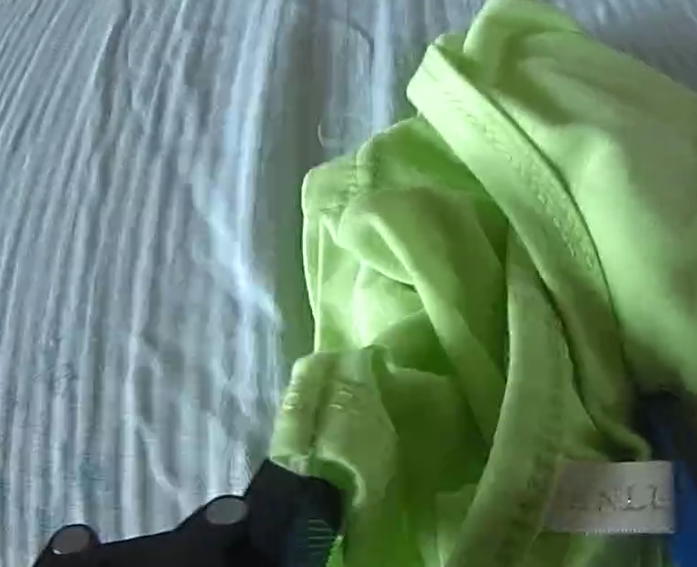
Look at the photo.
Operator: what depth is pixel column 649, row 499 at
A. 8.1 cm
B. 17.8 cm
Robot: A
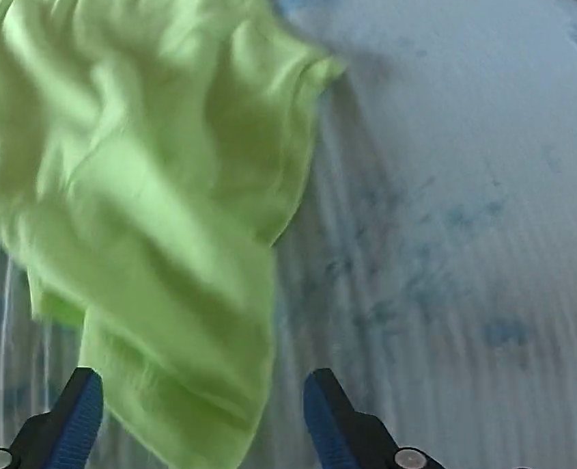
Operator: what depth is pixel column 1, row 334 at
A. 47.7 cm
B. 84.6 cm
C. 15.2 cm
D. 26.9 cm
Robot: C
